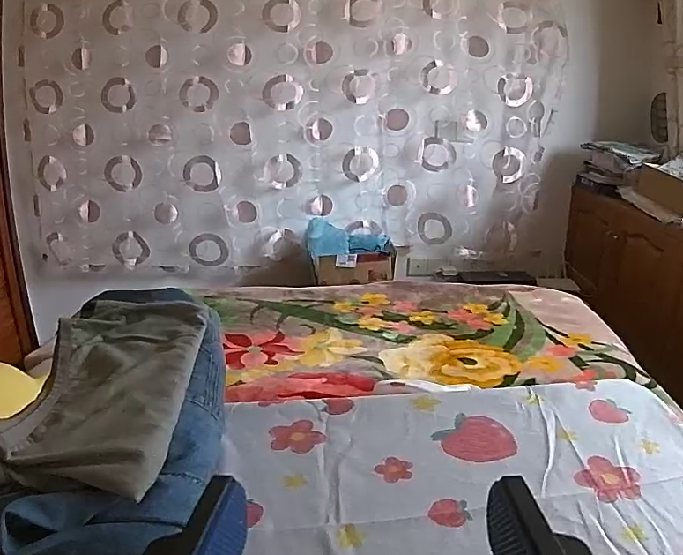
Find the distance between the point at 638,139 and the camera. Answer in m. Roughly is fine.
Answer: 2.23 metres.
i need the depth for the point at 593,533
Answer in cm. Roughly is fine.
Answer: 37 centimetres.
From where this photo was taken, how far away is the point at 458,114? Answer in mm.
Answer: 2114 millimetres.
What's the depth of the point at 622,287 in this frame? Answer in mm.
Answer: 1931 millimetres.
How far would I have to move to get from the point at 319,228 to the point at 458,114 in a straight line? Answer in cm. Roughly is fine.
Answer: 74 centimetres.
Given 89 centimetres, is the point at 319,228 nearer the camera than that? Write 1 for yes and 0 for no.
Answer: 0
